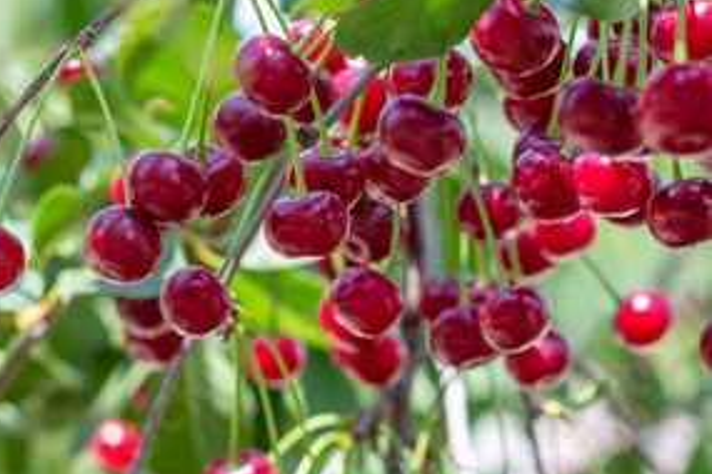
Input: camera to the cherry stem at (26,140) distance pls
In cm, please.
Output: 45.2 cm
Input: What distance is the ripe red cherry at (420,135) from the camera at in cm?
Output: 44.5 cm
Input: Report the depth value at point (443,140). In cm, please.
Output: 44.5 cm
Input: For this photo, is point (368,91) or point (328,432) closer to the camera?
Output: point (368,91)
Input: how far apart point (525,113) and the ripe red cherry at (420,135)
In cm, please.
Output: 5.4 cm
